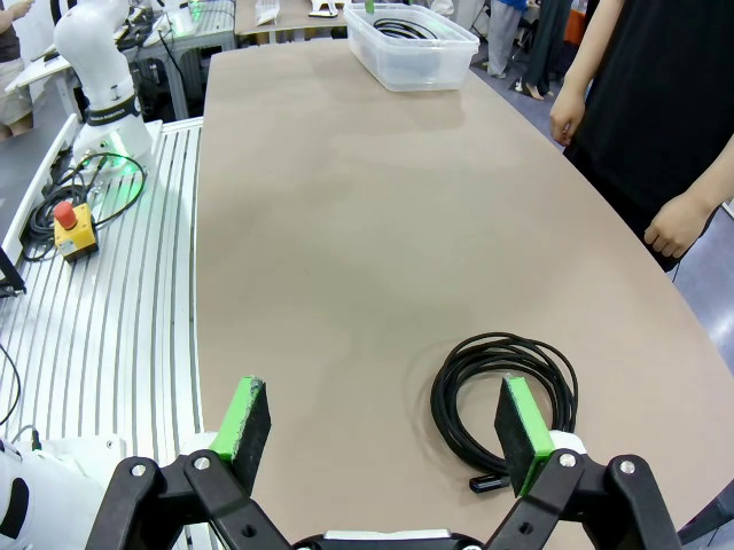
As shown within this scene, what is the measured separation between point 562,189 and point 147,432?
0.685m

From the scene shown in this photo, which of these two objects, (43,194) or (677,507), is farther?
(43,194)

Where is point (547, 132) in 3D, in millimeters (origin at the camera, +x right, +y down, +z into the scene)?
(1289, -1105, 2657)

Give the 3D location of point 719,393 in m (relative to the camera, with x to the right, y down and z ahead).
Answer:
(0.428, 0.132, 0.361)

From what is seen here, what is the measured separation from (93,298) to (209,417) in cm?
41.4

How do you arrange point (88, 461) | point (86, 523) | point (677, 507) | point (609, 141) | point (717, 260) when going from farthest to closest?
point (717, 260)
point (609, 141)
point (88, 461)
point (86, 523)
point (677, 507)

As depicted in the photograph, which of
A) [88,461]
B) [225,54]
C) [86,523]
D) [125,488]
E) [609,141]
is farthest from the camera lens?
[225,54]

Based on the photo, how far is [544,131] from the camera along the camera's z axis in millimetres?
2675

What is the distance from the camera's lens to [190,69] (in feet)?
6.896

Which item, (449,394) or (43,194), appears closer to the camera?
(449,394)

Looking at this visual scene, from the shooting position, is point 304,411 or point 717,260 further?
point 717,260

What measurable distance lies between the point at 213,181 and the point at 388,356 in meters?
0.359

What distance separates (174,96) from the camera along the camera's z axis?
1.746 m

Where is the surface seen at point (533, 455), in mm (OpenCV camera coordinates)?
(43, 45, 97)

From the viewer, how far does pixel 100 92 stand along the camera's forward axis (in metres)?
0.671

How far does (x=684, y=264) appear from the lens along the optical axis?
5.964 ft

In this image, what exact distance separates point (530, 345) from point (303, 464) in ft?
0.780

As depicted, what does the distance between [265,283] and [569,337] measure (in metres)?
0.333

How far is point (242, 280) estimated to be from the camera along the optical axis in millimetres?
437

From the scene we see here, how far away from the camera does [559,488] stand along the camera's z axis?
7.9cm

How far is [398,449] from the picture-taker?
33.0 cm

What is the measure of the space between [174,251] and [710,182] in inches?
34.91

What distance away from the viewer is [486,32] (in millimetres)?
3264
